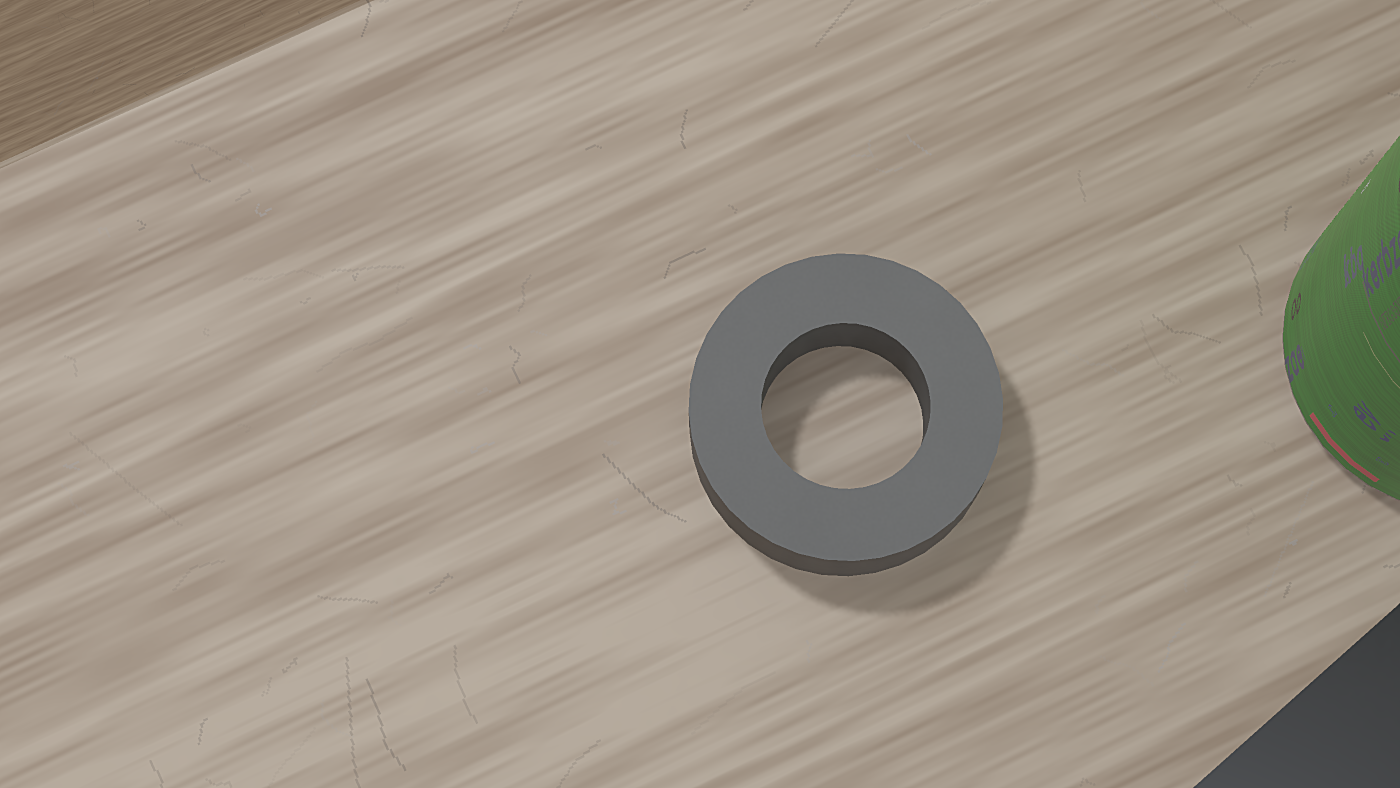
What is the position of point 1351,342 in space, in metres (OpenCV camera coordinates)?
(0.115, -0.009, 0.489)

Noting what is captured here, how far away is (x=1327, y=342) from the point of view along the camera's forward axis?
504 millimetres

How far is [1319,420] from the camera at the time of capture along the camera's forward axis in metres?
0.527

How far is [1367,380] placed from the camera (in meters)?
0.490

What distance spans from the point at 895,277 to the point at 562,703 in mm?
103

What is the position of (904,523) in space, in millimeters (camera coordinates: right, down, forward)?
(38, 24, 517)

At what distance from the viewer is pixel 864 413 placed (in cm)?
54.1

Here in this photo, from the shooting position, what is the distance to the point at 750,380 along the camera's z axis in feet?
1.717

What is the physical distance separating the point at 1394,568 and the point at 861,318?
11.4 centimetres

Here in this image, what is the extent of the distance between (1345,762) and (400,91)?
0.227 meters

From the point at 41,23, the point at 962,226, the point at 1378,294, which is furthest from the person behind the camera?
the point at 41,23

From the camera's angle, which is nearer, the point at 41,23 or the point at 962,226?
the point at 962,226

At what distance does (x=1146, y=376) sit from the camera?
1.780ft

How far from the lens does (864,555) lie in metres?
0.516

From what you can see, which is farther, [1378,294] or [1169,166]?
[1169,166]

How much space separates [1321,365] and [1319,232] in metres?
0.046

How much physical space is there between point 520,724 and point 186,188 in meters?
0.126

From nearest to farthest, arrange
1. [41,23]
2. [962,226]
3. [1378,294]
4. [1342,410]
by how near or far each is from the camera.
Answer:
[1378,294] < [1342,410] < [962,226] < [41,23]

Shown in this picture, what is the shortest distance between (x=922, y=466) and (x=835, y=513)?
0.061ft

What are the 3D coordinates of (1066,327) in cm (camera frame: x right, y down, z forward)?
(7.2, -1.3, 54.5)

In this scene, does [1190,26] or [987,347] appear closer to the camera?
[987,347]

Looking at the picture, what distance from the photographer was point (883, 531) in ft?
1.696

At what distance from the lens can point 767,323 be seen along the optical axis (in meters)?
0.526
